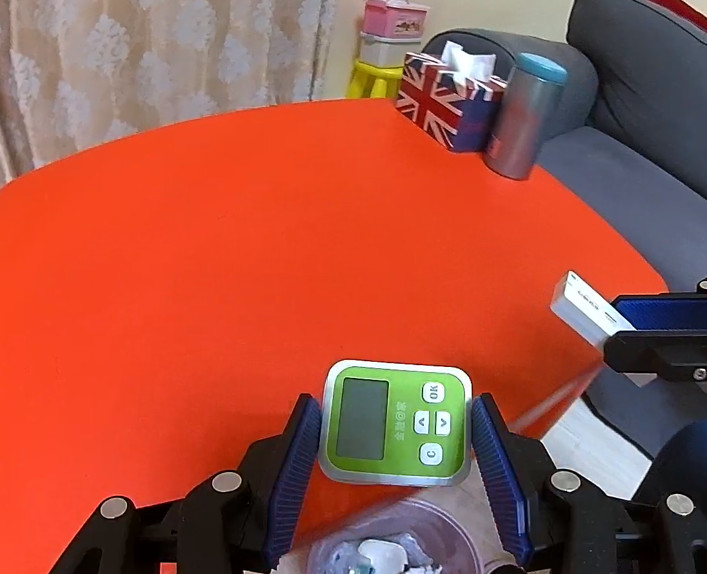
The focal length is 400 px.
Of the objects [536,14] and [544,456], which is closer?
[544,456]

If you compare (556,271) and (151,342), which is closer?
(151,342)

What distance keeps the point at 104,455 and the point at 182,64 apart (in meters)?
1.173

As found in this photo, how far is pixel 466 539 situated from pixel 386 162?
464 mm

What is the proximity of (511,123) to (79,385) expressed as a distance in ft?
1.644

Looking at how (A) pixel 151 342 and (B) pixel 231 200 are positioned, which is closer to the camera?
(A) pixel 151 342

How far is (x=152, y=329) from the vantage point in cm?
25.7

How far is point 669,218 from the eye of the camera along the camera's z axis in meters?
0.558

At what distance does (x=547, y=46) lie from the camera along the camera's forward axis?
0.678 metres

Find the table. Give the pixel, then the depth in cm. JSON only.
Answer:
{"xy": [199, 272], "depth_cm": 30.0}

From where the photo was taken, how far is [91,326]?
25.2cm

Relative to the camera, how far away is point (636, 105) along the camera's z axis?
754 millimetres

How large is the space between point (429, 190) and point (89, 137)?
3.463ft

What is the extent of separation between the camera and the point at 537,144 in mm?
430

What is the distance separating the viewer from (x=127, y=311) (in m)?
0.265

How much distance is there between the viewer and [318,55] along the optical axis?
4.180ft

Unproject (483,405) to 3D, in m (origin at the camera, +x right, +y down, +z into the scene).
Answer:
(0.037, 0.034, 0.106)

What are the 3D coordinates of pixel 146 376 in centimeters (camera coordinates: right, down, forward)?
(-13.7, 5.6, 23.1)
